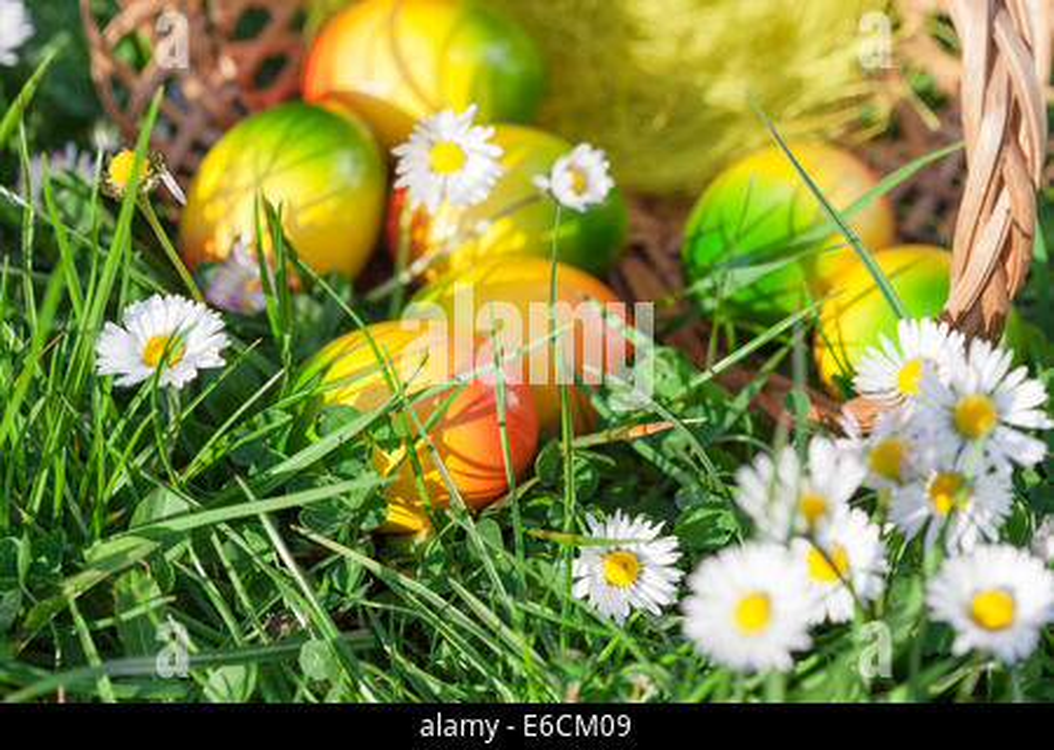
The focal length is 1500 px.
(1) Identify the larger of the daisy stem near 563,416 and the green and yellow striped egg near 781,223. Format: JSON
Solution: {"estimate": "daisy stem"}
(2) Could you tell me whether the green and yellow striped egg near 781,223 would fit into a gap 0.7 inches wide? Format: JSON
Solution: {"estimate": false}
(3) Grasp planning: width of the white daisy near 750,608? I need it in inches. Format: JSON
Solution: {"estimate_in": 0.8}
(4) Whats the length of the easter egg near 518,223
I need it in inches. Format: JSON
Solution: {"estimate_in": 2.3}
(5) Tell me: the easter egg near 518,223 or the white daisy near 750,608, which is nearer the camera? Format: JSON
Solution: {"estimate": "white daisy"}
